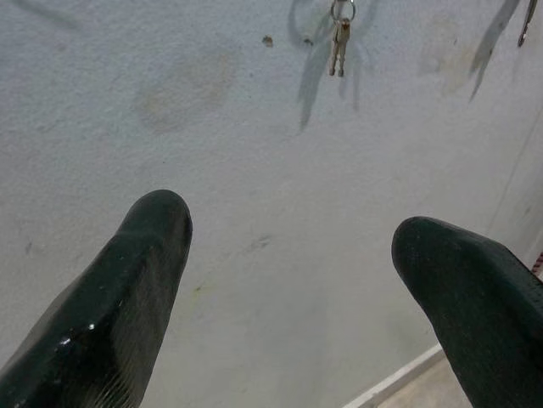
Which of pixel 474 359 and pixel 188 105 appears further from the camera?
pixel 188 105

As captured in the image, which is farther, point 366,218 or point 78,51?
point 366,218

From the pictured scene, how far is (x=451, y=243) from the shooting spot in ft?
0.262

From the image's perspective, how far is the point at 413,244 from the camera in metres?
0.096

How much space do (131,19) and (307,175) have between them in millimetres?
190

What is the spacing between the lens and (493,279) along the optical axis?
0.067 meters

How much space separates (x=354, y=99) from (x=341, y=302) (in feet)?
0.969

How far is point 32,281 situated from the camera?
24.5 cm

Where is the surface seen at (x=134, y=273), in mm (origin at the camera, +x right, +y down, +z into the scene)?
(-26, 13, 64)

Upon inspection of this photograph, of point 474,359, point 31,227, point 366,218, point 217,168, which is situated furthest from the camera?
point 366,218

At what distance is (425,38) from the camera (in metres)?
0.312

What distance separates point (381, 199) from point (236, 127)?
0.721 feet

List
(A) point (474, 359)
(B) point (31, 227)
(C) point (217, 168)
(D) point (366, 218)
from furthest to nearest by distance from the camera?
(D) point (366, 218) > (C) point (217, 168) > (B) point (31, 227) > (A) point (474, 359)

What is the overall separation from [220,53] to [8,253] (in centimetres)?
19.2

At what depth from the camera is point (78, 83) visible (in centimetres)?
19.6

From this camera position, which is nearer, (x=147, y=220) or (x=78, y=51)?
(x=147, y=220)

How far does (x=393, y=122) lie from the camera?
0.349m

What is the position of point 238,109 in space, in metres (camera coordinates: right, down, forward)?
(-0.026, -0.069, 0.254)

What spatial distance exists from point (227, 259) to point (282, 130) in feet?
0.438

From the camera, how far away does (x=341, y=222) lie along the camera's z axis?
15.36 inches

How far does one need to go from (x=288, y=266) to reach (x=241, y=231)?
0.297 ft

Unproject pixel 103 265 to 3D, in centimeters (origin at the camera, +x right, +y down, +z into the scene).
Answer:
(-3.2, 1.2, 6.5)

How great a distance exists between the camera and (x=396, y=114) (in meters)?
0.345
